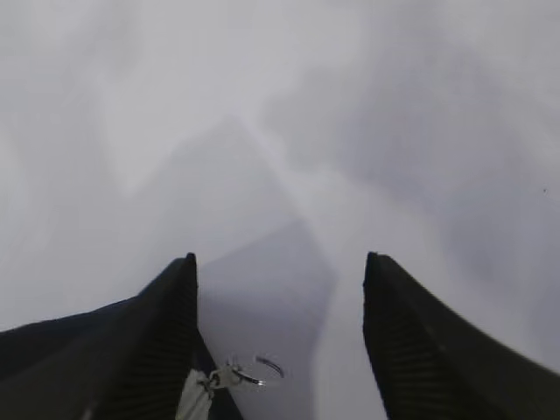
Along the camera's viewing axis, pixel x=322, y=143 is three hundred eight millimetres out.
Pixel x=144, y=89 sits three hundred eighty-one millimetres from the camera.
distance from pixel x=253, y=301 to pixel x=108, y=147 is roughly one hundred ninety-one millimetres
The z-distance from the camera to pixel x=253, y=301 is two hundred eighty-five millimetres.
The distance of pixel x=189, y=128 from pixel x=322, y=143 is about one hundred fifteen millimetres.
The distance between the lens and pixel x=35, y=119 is four hundred thirteen millimetres.
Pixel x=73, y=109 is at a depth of four hundred millimetres.
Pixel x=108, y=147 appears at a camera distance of three hundred seventy-one millimetres.
